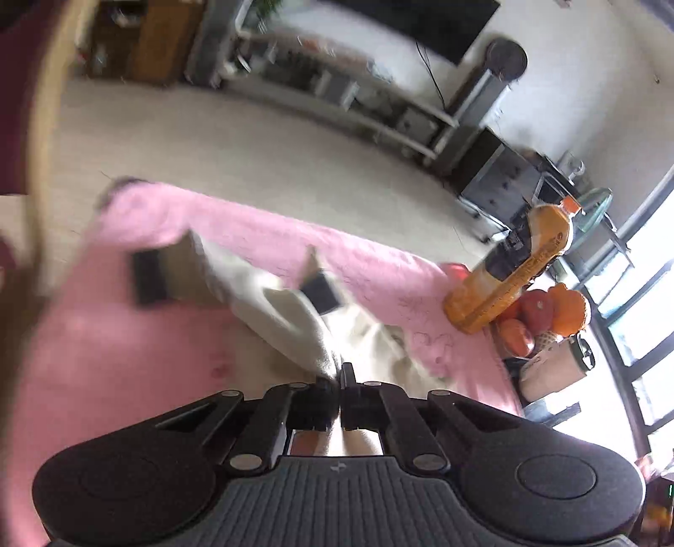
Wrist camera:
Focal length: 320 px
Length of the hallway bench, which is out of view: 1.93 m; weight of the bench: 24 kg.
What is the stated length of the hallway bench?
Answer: 1.93 m
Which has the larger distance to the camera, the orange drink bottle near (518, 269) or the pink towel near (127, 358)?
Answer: the orange drink bottle
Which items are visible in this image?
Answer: A pink cloth, a cream garment with dark cuffs, an orange bottle, some fruit, a television and a black gripper are visible.
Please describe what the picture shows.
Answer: The picture shows a black gripper over a cream garment on a pink-covered surface, with a bottle and fruit to the right and a television and furniture in the background of a tiled room.
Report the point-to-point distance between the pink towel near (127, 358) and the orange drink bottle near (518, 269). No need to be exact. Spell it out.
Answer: two feet
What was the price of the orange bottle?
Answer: The price of the bottle cannot be determined from the photo.
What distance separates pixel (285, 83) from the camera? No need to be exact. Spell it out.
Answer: six feet
